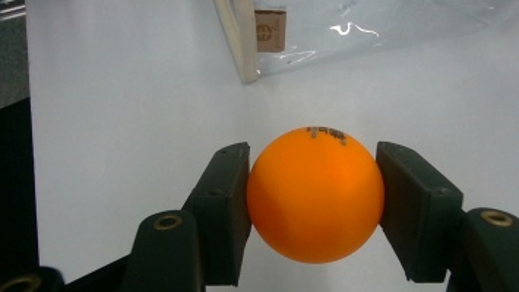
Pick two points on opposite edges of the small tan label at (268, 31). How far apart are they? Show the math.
Real size ≈ 1.6 cm
Edges: (256, 31), (284, 31)
Apparent size = 284 - 256 = 28 px
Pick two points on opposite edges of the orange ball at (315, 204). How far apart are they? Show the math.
Real size ≈ 4.1 cm
Edges: (315, 127), (315, 262)
Apparent size = 262 - 127 = 135 px
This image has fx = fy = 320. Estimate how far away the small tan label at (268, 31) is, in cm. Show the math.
Distance from the camera = focal length × real size / apparent size = 320 × 1.6 / 28 = 18.3 cm
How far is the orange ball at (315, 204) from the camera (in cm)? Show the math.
Distance from the camera = focal length × real size / apparent size = 320 × 4.1 / 135 = 9.7 cm
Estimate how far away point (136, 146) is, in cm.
22.1
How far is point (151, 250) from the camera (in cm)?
6.5
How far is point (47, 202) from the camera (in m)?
0.218
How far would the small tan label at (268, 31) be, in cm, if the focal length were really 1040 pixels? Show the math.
Distance from the camera = focal length × real size / apparent size = 1040 × 1.6 / 28 = 59.4 cm
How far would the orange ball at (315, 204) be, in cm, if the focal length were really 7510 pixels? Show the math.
Distance from the camera = focal length × real size / apparent size = 7510 × 4.1 / 135 = 228.1 cm
